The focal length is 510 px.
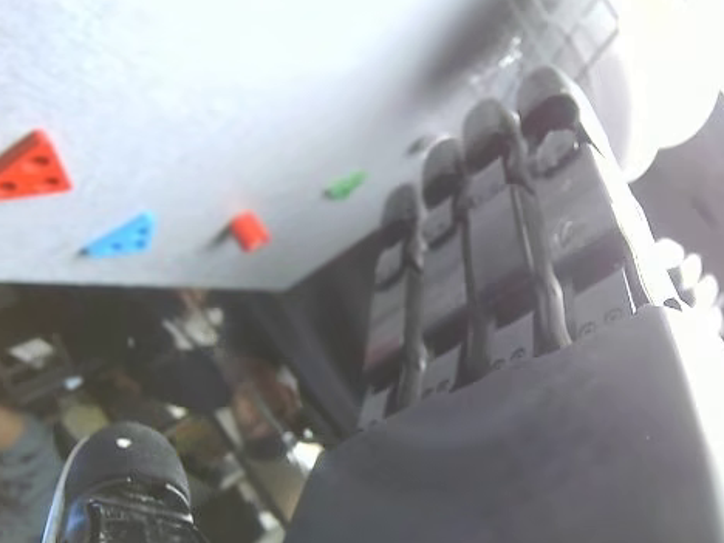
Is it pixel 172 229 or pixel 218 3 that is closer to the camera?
pixel 218 3

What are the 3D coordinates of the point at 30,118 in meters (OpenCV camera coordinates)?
(-0.155, -0.072, 0.267)

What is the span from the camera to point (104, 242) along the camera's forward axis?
413 millimetres

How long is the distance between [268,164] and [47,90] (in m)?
0.216

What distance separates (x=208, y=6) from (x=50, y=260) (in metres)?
0.229

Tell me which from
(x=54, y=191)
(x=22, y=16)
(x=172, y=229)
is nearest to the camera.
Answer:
(x=22, y=16)

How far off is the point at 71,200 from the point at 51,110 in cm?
8.7

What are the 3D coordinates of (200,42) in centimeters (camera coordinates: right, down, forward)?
(-8.3, -11.9, 28.8)

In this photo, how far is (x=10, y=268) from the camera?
0.371 m

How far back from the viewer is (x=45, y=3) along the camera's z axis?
8.63 inches

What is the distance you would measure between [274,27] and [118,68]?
0.088m

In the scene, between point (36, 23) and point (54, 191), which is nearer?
point (36, 23)

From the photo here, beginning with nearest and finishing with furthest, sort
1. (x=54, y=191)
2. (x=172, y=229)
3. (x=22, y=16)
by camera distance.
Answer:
(x=22, y=16), (x=54, y=191), (x=172, y=229)

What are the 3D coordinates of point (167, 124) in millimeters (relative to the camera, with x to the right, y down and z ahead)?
(-115, -88, 332)

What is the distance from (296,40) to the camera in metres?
0.331

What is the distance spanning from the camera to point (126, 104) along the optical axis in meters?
0.297

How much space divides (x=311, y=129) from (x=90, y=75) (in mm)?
207

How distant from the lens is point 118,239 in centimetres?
41.7

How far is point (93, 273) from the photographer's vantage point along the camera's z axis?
1.497 feet

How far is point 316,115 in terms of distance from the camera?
43.3 centimetres

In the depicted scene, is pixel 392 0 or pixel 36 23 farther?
pixel 392 0

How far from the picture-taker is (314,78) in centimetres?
38.1

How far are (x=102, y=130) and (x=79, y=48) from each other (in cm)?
6.3
